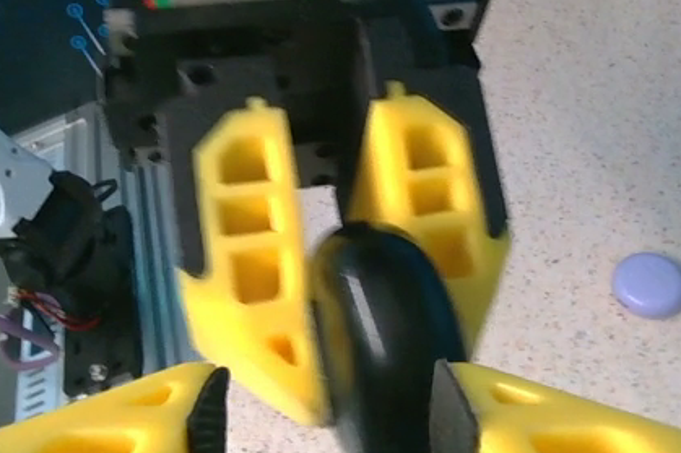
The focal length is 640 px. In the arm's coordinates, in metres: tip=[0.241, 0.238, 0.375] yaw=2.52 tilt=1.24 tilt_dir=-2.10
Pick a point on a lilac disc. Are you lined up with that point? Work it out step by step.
Lilac disc: pixel (650, 283)
Going straight down, the gripper lands at: (349, 428)
Offset right in the image ≈ 0.146 m
Offset up in the image ≈ 0.208 m
Image right, in the arm's axes = (cos(yaw), sin(yaw)) = (cos(2.52), sin(2.52)) = (-0.813, 0.582)
Image up, in the arm's axes = (-sin(yaw), cos(yaw)) = (-0.582, -0.813)
Move = offset right × image right + offset up × image up = 0.146 × (-0.813, 0.582) + 0.208 × (-0.582, -0.813) = (-0.240, -0.084) m
Goal = tip + move = (0.241, 0.238) + (-0.240, -0.084) = (0.001, 0.154) m
Distance to move = √((-0.240)² + (-0.084)²) = 0.254 m
Lined up (within 0.02 m)? 0.254 ≥ 0.02, so no
